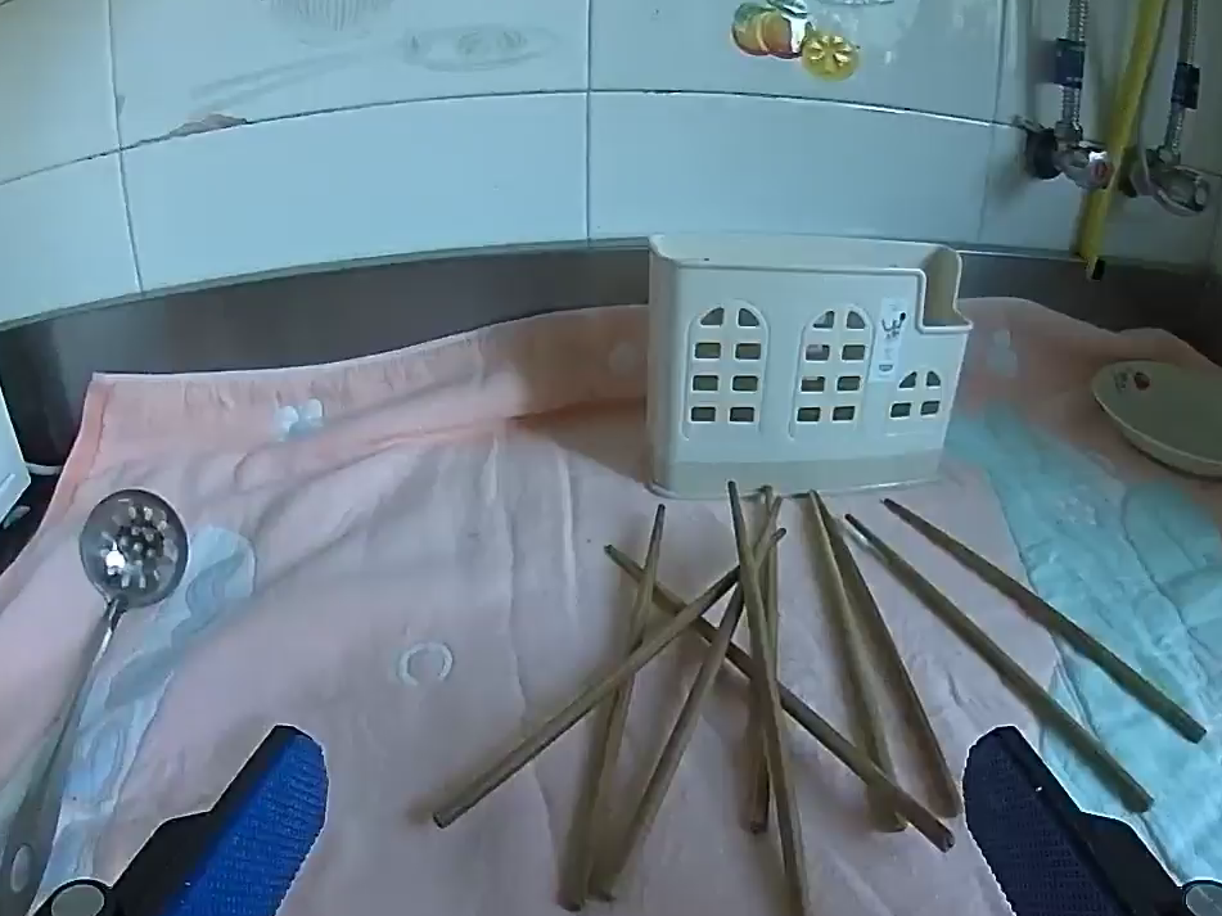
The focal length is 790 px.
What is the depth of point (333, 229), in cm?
49.1
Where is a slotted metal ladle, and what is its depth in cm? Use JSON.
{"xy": [134, 542], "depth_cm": 36.4}
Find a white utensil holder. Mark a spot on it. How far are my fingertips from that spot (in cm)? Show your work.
Where the fingertips would meet: pixel (644, 718), depth ≈ 13.1 cm
White utensil holder: pixel (805, 362), depth ≈ 43.0 cm
Ahead = object depth - fingertip depth = 43.0 - 13.1 = 29.9 cm
Right of the fingertips ≈ 8.9 cm
Down from the fingertips ≈ -11.8 cm
Distance = sqrt(ahead^2 + right^2 + down^2) = sqrt(29.9^2 + 8.9^2 + (-11.8)^2) = 33.4 cm
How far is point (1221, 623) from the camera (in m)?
0.368
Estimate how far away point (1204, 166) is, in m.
0.600
